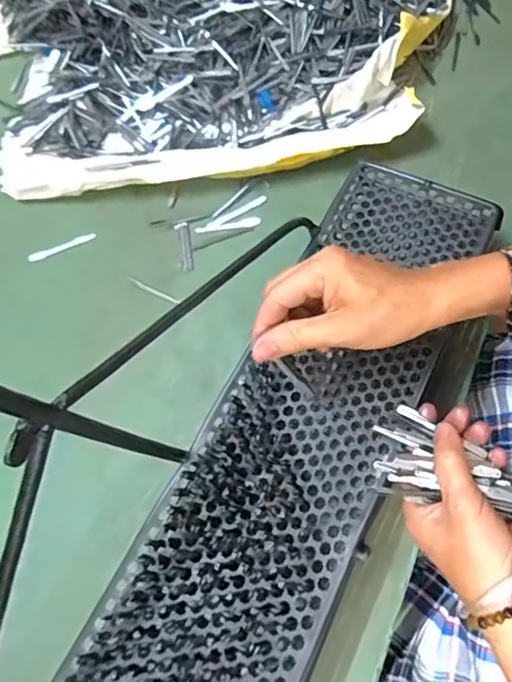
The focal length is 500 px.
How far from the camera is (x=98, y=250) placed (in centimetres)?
58.6

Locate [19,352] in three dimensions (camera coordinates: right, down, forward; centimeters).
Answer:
(-20.6, 0.2, 54.8)

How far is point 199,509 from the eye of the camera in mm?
393

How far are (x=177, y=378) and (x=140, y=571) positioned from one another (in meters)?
0.165

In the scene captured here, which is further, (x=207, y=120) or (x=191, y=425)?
(x=207, y=120)

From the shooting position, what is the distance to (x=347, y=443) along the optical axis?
1.265 ft

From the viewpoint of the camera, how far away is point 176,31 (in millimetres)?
596

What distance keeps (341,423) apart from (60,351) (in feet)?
0.952

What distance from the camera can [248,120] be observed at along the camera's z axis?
0.567 meters

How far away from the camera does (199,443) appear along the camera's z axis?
0.411 meters

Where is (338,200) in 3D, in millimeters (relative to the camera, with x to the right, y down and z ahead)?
(82, -135, 451)

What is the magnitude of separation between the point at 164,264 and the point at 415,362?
0.971 ft

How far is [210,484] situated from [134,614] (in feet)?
0.285

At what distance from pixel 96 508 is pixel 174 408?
9.9cm

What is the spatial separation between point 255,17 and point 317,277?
454 millimetres

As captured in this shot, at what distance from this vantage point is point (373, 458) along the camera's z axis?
37.4 centimetres

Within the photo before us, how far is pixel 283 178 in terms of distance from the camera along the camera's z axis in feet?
1.790

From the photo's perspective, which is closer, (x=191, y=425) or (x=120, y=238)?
(x=191, y=425)

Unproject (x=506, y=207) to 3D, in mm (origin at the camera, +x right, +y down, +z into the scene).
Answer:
(268, -144, 470)

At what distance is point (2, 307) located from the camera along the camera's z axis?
0.581 meters
